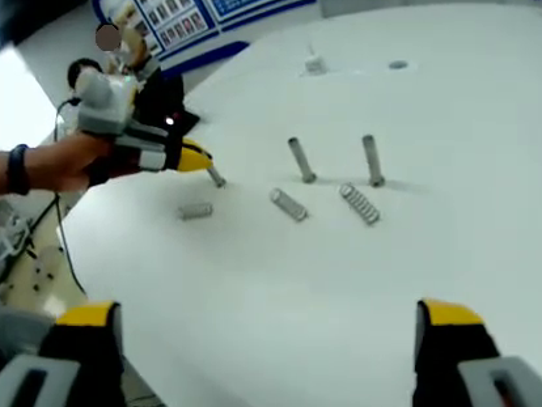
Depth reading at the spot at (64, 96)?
approx. 121.1 in
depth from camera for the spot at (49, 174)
approx. 9.3 in
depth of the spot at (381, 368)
approx. 6.1 in
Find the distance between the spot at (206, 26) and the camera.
approx. 98.9 in
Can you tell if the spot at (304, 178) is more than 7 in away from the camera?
yep
